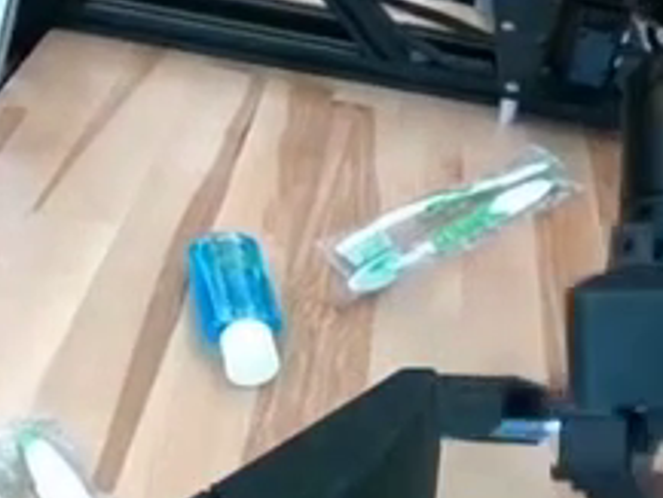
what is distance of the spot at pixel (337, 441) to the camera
9 cm.
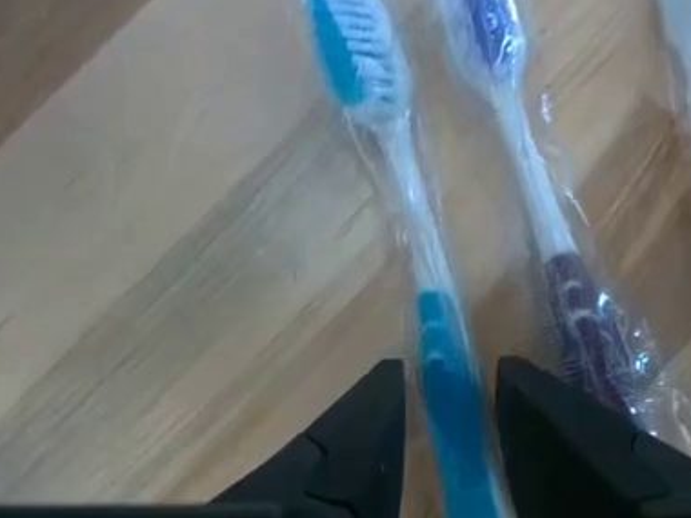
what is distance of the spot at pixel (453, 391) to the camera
11 cm.
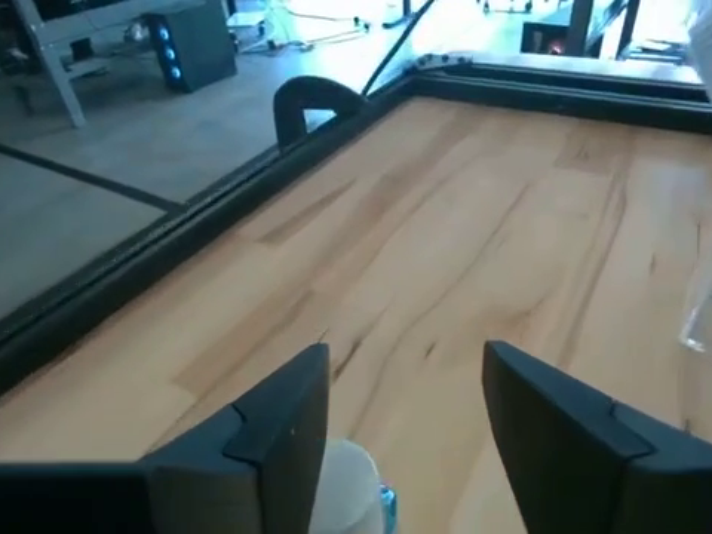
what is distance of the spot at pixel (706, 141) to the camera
40 cm.
